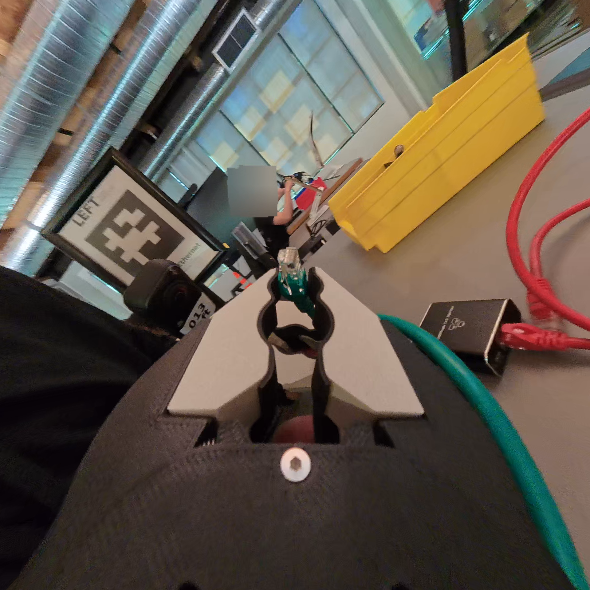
**Question:** Which lies at a shorter distance from the camera: the yellow bin at (447, 178) or the surface at (559, 350)?
**Answer:** The surface at (559, 350).

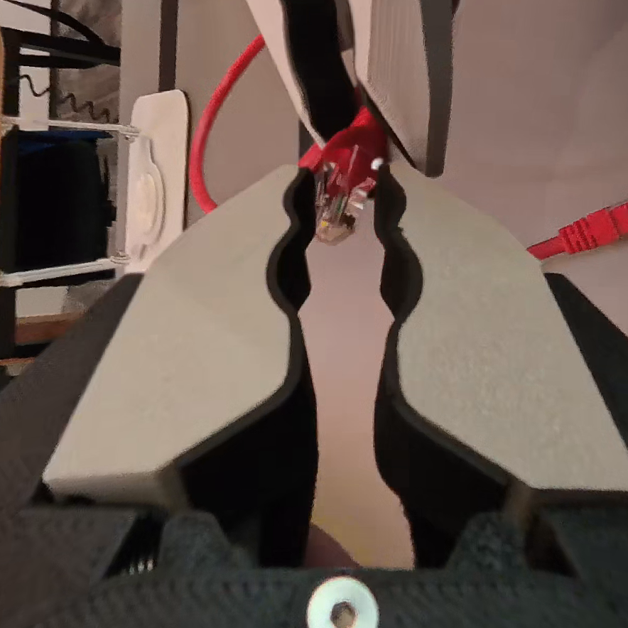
**Question:** Which lies at a shorter distance from the camera: the loose plug at (618, 220) or the surface at (39, 70)?
**Answer:** The loose plug at (618, 220).

